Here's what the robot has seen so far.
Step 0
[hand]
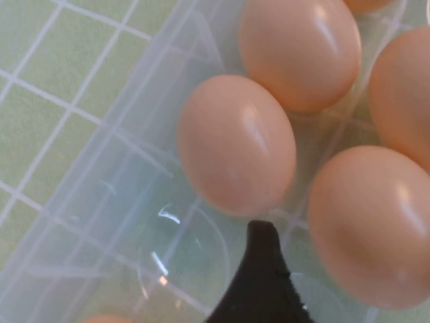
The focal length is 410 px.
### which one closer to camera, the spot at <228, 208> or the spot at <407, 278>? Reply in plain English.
Should be the spot at <407, 278>.

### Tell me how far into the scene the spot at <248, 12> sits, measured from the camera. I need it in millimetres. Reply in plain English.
The depth is 150 millimetres.

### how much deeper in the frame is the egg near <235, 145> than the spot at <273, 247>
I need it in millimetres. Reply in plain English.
37 millimetres more distance.

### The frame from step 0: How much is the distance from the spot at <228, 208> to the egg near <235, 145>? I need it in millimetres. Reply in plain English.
roughly 23 millimetres

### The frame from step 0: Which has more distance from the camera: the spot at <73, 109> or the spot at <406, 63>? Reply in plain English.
The spot at <73, 109> is further.

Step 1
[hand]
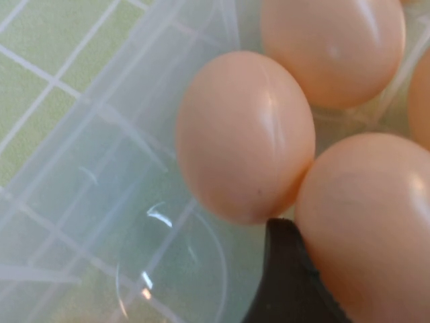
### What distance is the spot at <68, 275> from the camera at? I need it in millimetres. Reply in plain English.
Maybe 152 millimetres.

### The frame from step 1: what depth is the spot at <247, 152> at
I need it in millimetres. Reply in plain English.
I'd say 107 millimetres.

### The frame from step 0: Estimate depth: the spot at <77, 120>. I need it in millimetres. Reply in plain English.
Close to 199 millimetres.

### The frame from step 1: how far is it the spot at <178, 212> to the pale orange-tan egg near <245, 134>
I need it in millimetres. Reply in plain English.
It's about 56 millimetres.

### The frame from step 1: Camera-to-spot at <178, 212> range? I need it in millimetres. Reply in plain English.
It's roughly 152 millimetres from the lens.

